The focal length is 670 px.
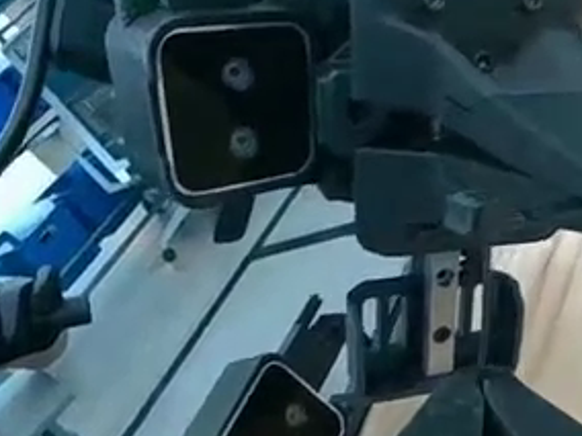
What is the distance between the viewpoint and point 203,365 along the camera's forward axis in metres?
2.17

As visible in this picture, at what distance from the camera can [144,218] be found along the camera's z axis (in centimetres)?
376.4

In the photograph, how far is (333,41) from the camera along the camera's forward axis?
184 millimetres

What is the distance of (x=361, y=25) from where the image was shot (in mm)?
154

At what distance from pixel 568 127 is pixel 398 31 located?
0.152 feet

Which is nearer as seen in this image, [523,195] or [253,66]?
[523,195]

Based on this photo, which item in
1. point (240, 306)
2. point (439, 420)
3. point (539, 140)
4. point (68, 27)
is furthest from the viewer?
point (240, 306)

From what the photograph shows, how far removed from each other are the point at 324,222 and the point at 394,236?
2.18 m

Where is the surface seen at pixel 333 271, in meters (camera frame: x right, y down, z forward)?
(0.131, 0.162, 2.021)

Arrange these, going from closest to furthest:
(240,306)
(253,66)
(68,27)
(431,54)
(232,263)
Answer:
(431,54) < (253,66) < (68,27) < (240,306) < (232,263)

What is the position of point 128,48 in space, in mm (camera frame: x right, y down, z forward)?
(-40, -43, 184)

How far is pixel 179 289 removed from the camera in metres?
2.84

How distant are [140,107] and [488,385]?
124mm

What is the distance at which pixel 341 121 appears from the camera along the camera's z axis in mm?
175

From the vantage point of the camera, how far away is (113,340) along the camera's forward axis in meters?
2.91

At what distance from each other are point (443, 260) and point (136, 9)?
0.350 feet

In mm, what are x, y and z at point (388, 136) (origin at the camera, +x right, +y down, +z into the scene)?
(25, -21, 169)

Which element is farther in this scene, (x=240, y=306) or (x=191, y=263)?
(x=191, y=263)

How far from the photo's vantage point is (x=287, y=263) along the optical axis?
89.73 inches

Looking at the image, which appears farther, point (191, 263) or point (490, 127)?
point (191, 263)

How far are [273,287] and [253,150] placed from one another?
6.727ft

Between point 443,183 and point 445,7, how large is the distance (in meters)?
0.04

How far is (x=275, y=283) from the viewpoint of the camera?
223.4cm
